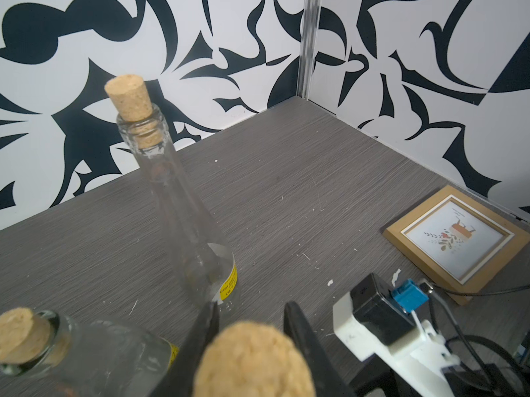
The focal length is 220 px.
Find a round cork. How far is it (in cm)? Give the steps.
Position in the image: (253, 363)
Edges: (201, 359), (304, 359)
Span in pixels = 304 − 201 = 103 px
Physical span ≈ 3.0 cm
Depth = focal length × physical span / span in pixels = 220 × 3.0 / 103 = 6.4 cm
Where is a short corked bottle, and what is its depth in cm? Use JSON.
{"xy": [103, 359], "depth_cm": 15.5}
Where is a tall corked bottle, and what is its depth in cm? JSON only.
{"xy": [202, 259], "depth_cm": 23.7}
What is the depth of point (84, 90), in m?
0.468
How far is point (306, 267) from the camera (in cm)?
39.9
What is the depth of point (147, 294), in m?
0.387
